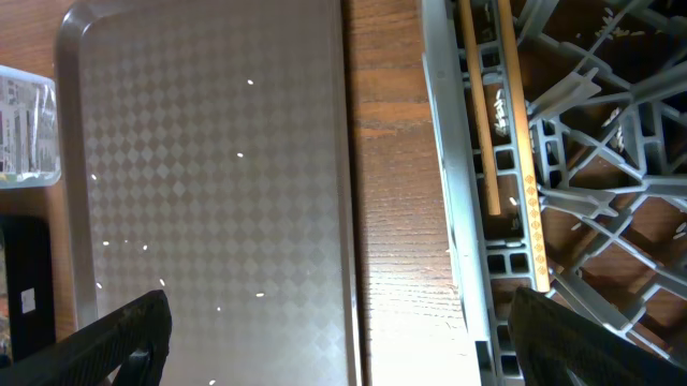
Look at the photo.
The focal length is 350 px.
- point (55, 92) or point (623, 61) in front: Point (623, 61)
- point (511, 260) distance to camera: 22.4 cm
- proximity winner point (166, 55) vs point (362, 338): Point (362, 338)
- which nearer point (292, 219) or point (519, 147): Point (519, 147)
